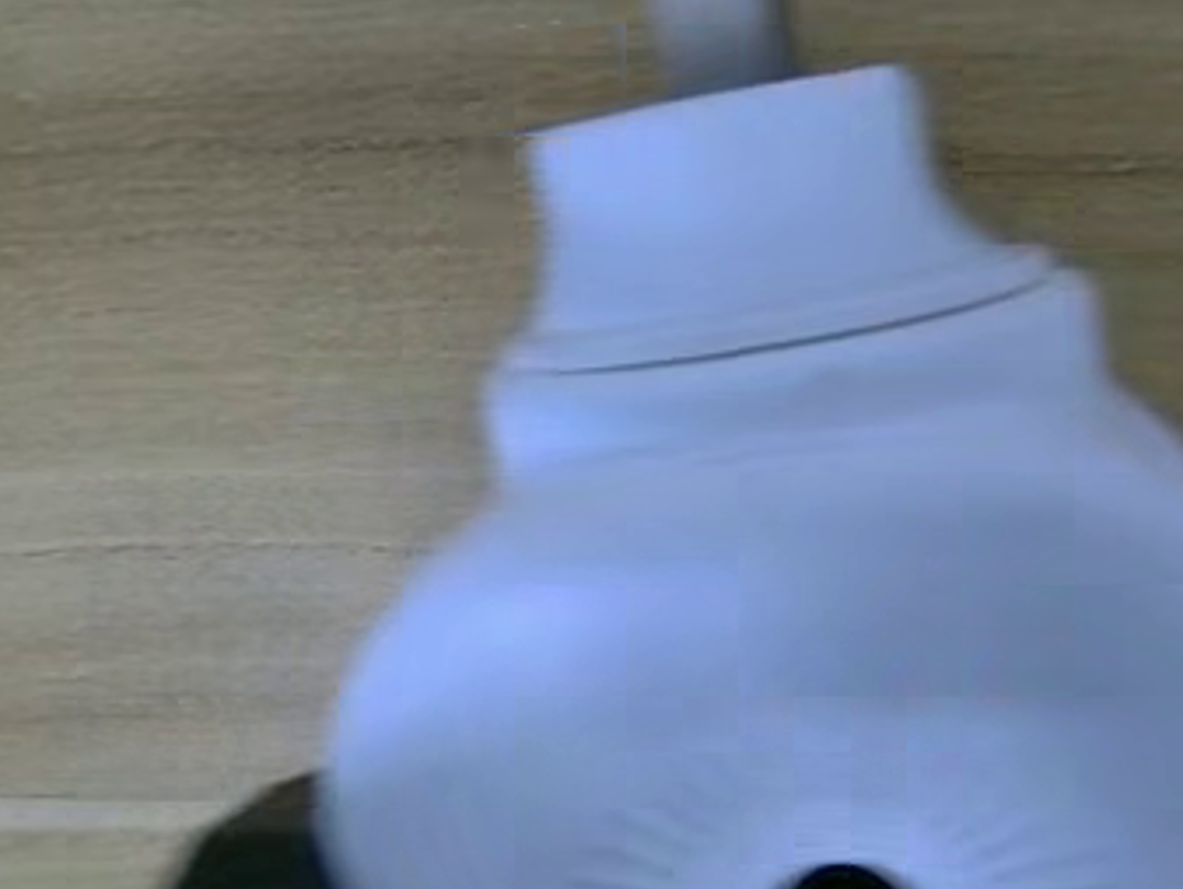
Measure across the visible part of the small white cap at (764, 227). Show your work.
Actual size ≈ 1.5 cm
Edge pixels: (742, 93), (784, 345)
Size in the image = √((784 − 742)² + (345 − 93)²) = 255 px
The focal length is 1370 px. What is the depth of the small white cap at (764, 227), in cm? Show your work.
Depth = focal length × actual size ÷ size in the image = 1370 × 1.5 ÷ 255 = 8.1 cm
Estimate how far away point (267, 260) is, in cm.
10.3
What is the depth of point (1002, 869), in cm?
7.4
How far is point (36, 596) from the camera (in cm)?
11.6
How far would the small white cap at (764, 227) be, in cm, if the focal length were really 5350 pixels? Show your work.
Depth = focal length × actual size ÷ size in the image = 5350 × 1.5 ÷ 255 = 31.5 cm
